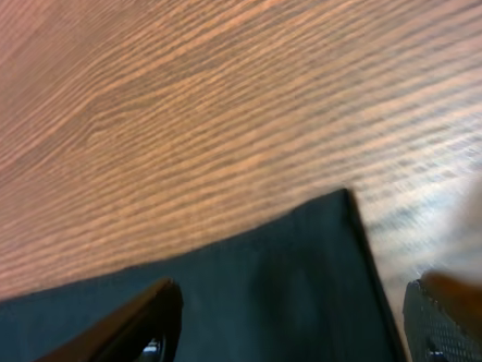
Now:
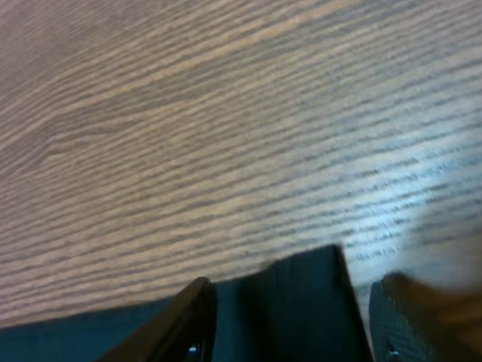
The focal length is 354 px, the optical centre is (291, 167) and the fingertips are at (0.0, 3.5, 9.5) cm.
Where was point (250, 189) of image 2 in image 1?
[268, 145]
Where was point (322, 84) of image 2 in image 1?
[328, 42]
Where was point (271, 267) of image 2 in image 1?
[290, 213]
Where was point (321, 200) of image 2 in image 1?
[332, 150]
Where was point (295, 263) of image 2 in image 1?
[310, 208]
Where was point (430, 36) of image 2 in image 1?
out of view
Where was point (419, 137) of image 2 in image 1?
[421, 84]
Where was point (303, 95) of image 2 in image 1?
[311, 54]
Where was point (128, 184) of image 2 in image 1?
[162, 152]
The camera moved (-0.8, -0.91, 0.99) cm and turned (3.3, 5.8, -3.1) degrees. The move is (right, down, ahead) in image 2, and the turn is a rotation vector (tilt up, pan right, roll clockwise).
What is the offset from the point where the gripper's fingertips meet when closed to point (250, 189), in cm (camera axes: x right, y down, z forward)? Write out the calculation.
Same point in image 1: (268, 145)
Lens distortion: small
Without the rotation = (268, 145) rotated by (-3.3, -5.8, 3.1) degrees = (232, 163)
Disparity in y = 163 − 189 = -26 px
Pixels from centre = 163 − 167 = -4 px
Depth = (focal length × move down − pixels from centre × move ahead) / disparity = (354 × (-0.91) − (-4) × 0.99) / (-26) = (-322.14 − (-3.96)) / (-26) = -318.18 / (-26) = 12.2 cm
Right of the camera = (x − centre x) × depth / focal length = (250 − 291) × 12.2 / 354 = -1.4 cm
Down from the camera = (y − centre y) × depth / focal length = (189 − 167) × 12.2 / 354 = 0.8 cm
Offset = (right, down, depth) − fingertips = (-1.4, 0.8, 12.2) − (0.0, 3.5, 9.5) = (-1.4, -2.7, 2.7) cm
Would closing now pinch that exact spot? no
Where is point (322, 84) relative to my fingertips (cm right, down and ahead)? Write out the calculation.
Same point in image 1: (328, 42)
Lens distortion: small
Without the rotation = (328, 42) rotated by (-3.3, -5.8, 3.1) degrees = (298, 66)
Disparity in x = 298 − 322 = -24 px
Pixels from centre = 298 − 291 = 7 px
Depth = (focal length × move right − pixels from centre × move ahead) / disparity = (354 × (-0.8) − 7 × 0.99) / (-24) = (-283.2 − 6.93) / (-24) = -290.13 / (-24) = 12.1 cm
Right of the camera = (x − centre x) × depth / focal length = (322 − 291) × 12.1 / 354 = 1.1 cm
Down from the camera = (y − centre y) × depth / focal length = (84 − 167) × 12.1 / 354 = -2.8 cm
Offset = (right, down, depth) − fingertips = (1.1, -2.8, 12.1) − (0.0, 3.5, 9.5) = (1.1, -6.3, 2.6) cm
Would closing now pinch that exact spot? no
